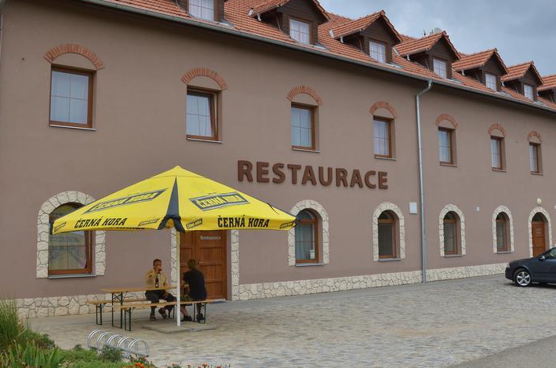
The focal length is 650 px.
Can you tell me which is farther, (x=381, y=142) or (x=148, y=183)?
(x=381, y=142)

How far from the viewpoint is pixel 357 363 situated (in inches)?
335

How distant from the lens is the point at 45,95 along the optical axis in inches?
548

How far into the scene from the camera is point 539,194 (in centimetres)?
2645

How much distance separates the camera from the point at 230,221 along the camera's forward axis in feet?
35.5

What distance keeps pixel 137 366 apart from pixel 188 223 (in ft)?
14.2

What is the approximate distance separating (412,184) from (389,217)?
1431 mm

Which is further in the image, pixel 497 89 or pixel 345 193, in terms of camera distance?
pixel 497 89

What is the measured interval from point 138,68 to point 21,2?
2.82m

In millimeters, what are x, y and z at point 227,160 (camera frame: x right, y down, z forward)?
(-1287, -601, 16531)

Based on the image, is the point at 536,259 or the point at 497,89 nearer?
the point at 536,259

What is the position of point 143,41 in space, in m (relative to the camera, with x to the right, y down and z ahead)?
(-3.16, -3.36, 15.41)

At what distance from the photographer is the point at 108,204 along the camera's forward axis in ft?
38.1

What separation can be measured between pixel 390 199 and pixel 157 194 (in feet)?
34.8

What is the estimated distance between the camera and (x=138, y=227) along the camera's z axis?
419 inches

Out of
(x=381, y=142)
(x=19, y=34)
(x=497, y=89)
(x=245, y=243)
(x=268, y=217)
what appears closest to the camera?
(x=268, y=217)

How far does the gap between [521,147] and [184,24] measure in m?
16.1

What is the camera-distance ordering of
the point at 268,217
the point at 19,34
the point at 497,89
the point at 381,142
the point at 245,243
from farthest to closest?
the point at 497,89 → the point at 381,142 → the point at 245,243 → the point at 19,34 → the point at 268,217

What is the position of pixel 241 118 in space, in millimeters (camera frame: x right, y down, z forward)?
(-955, -1716, 16885)

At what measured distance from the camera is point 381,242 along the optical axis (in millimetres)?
20196

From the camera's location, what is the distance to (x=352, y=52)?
20371 millimetres

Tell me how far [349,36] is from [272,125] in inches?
210

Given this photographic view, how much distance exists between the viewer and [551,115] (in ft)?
91.4
